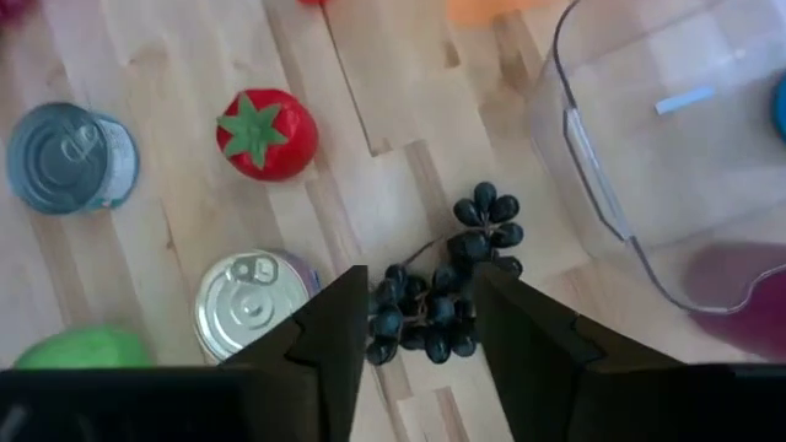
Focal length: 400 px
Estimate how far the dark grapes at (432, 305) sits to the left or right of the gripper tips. Right by 0.017 metres.
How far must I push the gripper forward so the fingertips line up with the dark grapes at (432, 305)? 0.131 metres.
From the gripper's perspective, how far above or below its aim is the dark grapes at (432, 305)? Down by 0.090 metres.
